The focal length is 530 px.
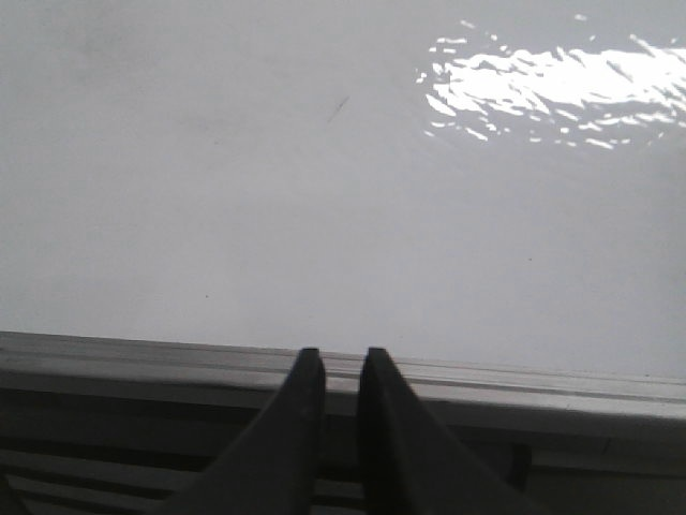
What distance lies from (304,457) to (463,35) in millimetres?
248

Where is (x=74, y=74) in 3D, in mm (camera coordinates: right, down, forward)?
(-147, -88, 292)

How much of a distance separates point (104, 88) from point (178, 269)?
0.108m

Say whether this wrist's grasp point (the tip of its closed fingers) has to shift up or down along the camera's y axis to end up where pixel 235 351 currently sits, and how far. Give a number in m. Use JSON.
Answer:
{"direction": "down", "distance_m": 0.024}

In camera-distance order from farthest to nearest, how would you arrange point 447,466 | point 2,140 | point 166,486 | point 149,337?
point 166,486
point 2,140
point 149,337
point 447,466

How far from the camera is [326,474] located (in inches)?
15.17

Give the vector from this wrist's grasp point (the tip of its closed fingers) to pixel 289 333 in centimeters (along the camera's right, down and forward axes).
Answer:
(-2.6, 1.5, 14.7)

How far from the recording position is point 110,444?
0.388 m

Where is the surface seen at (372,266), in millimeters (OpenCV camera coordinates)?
(14, 15, 263)

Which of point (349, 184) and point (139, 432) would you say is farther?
point (139, 432)

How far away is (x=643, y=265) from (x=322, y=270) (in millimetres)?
152

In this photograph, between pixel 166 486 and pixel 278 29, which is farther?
pixel 166 486

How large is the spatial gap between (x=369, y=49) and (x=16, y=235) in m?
0.211

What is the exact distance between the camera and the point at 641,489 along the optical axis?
0.366 metres

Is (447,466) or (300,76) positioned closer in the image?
(447,466)

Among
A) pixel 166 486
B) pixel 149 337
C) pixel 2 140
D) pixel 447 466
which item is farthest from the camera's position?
pixel 166 486

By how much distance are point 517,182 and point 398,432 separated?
0.205 metres

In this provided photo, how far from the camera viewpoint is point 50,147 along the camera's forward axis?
11.33 inches

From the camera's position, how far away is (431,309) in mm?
258

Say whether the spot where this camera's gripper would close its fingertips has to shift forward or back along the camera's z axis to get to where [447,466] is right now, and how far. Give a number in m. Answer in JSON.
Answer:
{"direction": "back", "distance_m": 0.045}

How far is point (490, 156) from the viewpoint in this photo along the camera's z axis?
0.868ft

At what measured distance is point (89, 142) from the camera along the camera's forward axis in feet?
0.939

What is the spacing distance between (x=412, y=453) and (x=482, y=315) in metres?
0.190

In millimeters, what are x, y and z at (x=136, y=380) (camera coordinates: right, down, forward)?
(-103, 71, 264)

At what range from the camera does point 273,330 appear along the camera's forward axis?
26.4cm

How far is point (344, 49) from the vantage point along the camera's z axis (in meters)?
0.279

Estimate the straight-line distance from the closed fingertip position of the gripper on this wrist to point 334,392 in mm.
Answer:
144
